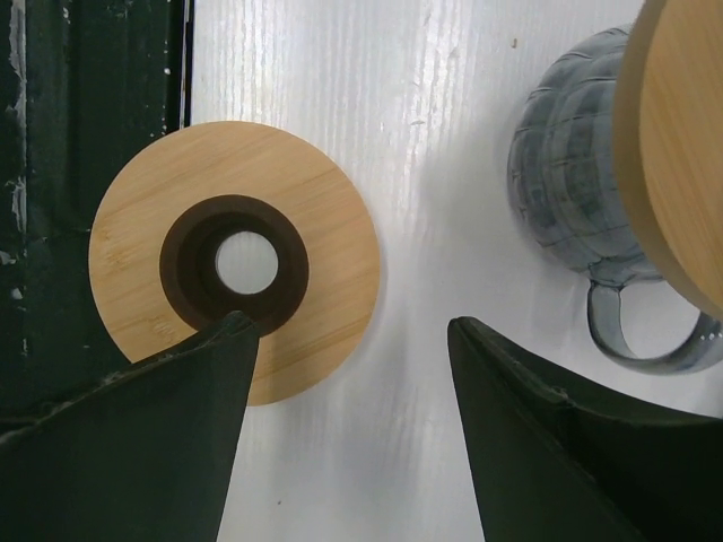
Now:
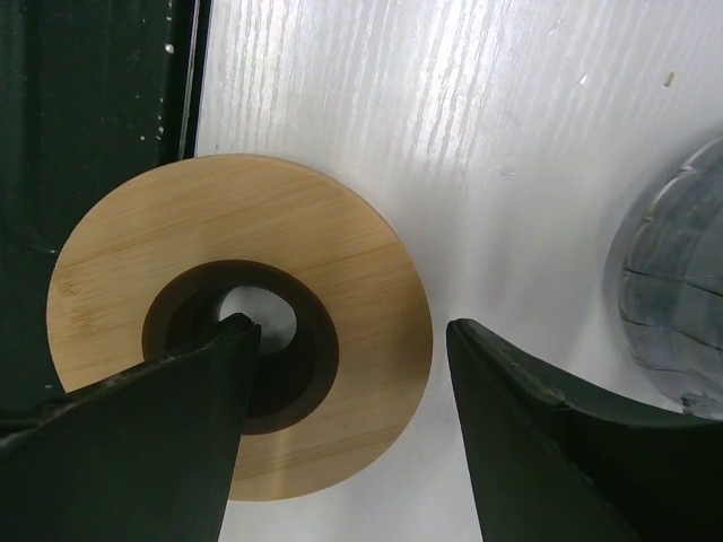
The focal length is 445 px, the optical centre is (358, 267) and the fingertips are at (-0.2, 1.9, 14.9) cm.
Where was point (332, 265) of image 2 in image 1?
[297, 193]
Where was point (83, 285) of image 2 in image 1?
[114, 231]
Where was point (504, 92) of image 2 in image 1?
[402, 68]
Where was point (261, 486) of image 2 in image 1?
[253, 392]
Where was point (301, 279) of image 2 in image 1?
[275, 207]
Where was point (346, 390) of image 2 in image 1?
[318, 291]
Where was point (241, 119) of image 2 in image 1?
[220, 110]
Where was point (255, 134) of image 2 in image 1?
[231, 118]
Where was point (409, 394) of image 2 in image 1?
[369, 287]
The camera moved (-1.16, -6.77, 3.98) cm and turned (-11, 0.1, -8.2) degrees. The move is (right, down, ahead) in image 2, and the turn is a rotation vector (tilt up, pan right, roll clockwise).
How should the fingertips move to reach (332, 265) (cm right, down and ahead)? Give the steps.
Same point in image 1: (297, 193)
Lens distortion: small
Without the rotation = (297, 193) rotated by (11, -0.1, 8.2) degrees = (311, 93)
Parallax in y = 93 − 265 = -172 px
Pixels from centre = 93 − 267 = -174 px
Depth = (focal length × move down − pixels from centre × move ahead) / parallax = (445 × (-6.77) − (-174) × 3.98) / (-172) = (-3012.65 − (-692.52)) / (-172) = -2320.13 / (-172) = 13.5 cm
Right of the camera = (x − centre x) × depth / focal length = (332 − 358) × 13.5 / 445 = -0.8 cm
Down from the camera = (y − centre y) × depth / focal length = (265 − 267) × 13.5 / 445 = -0.1 cm
Offset = (right, down, depth) − fingertips = (-0.8, -0.1, 13.5) − (-0.2, 1.9, 14.9) = (-0.6, -2.0, -1.4) cm
If I closed now, would that point be between the fingertips? no
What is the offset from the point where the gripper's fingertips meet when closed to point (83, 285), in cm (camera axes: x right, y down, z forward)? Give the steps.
Same point in image 1: (114, 231)
Lens distortion: small
Without the rotation = (114, 231) rotated by (11, -0.1, 8.2) degrees = (117, 106)
Parallax in y = 106 − 285 = -179 px
Pixels from centre = 106 − 267 = -161 px
Depth = (focal length × move down − pixels from centre × move ahead) / parallax = (445 × (-6.77) − (-161) × 3.98) / (-179) = (-3012.65 − (-640.78)) / (-179) = -2371.87 / (-179) = 13.3 cm
Right of the camera = (x − centre x) × depth / focal length = (83 − 358) × 13.3 / 445 = -8.2 cm
Down from the camera = (y − centre y) × depth / focal length = (285 − 267) × 13.3 / 445 = 0.5 cm
Offset = (right, down, depth) − fingertips = (-8.2, 0.5, 13.3) − (-0.2, 1.9, 14.9) = (-8.0, -1.4, -1.6) cm
If I closed now, would that point be between the fingertips? no
